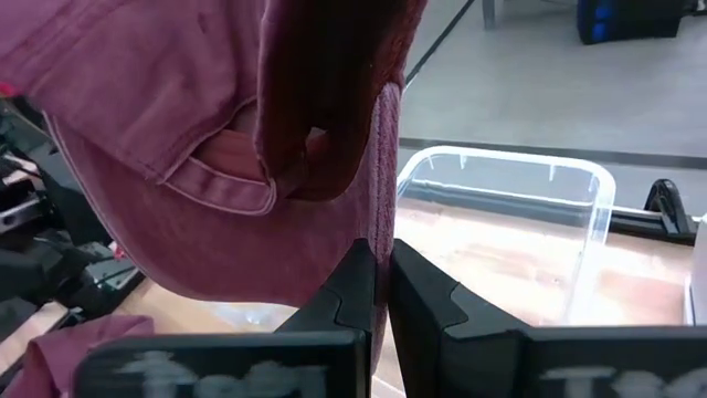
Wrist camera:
Prompt: How far is the point at [352, 372] from where the picture was taken?
[A] 0.034m
[B] 0.013m
[C] 0.021m
Response: [A]

Prompt: How far is the point at [552, 184] from where the picture was taken?
[A] 0.352m
[B] 0.749m
[C] 0.513m
Response: [A]

Prompt: How far is the point at [169, 323] from where the picture was taken?
[A] 0.258m
[B] 0.177m
[C] 0.546m
[D] 0.376m
Response: [C]

